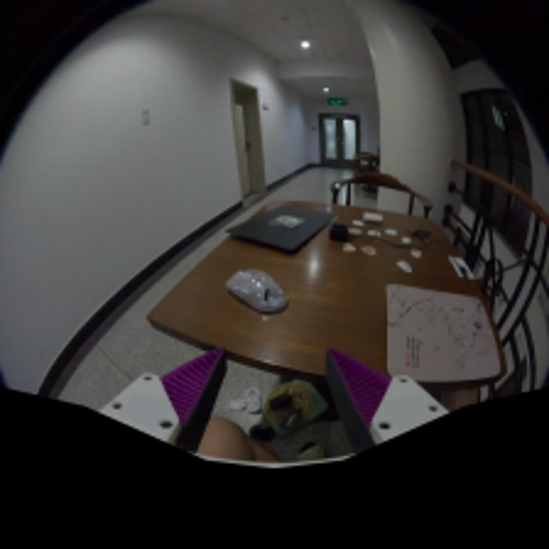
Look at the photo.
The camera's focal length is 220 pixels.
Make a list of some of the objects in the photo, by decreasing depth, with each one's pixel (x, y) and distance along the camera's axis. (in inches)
1. glass door: [339, 136], 223.8 in
2. wooden chair: [381, 180], 50.5 in
3. small white object: [253, 403], 36.9 in
4. small white object: [236, 405], 36.6 in
5. black laptop: [287, 229], 24.0 in
6. small black box: [339, 231], 21.5 in
7. gray computer mouse: [258, 290], 14.8 in
8. small white object: [405, 405], 2.7 in
9. small white object: [143, 405], 2.6 in

